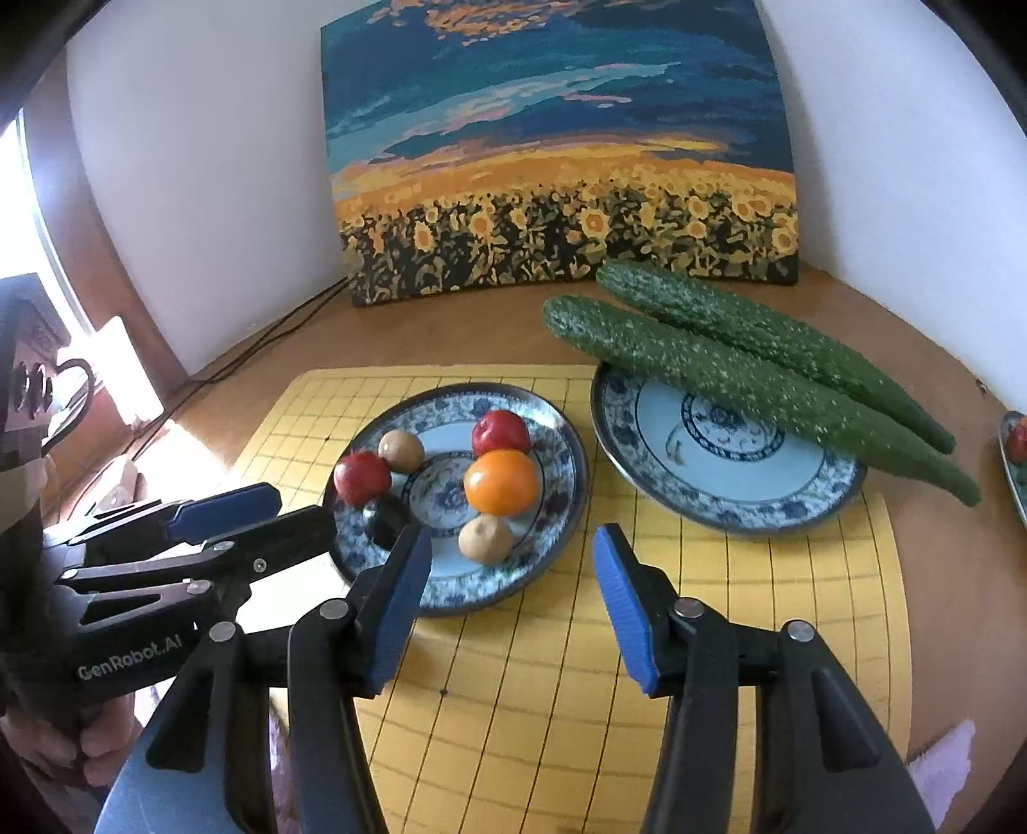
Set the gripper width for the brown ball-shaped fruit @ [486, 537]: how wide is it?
about 2.4 cm
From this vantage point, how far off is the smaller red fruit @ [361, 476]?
about 19.1 cm
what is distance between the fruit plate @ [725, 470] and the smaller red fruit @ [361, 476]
about 19.0 cm
